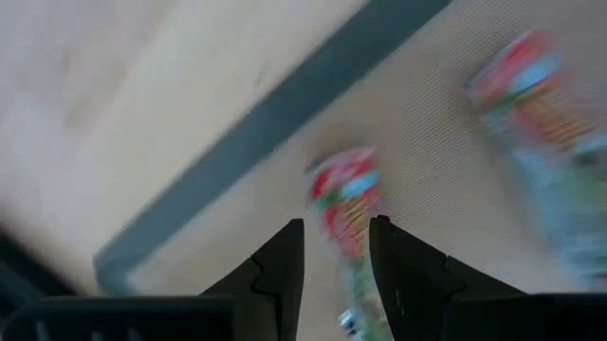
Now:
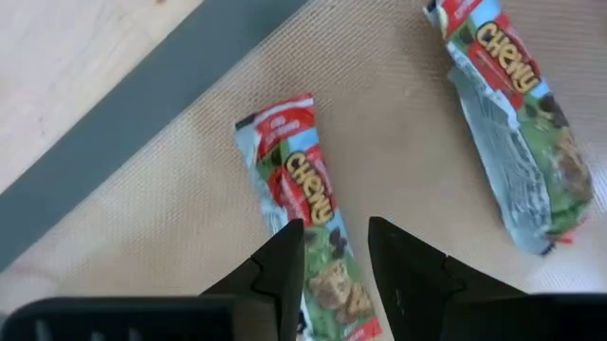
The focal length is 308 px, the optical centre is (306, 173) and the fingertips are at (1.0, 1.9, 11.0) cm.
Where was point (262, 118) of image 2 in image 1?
[325, 166]
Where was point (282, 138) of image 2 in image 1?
[340, 182]
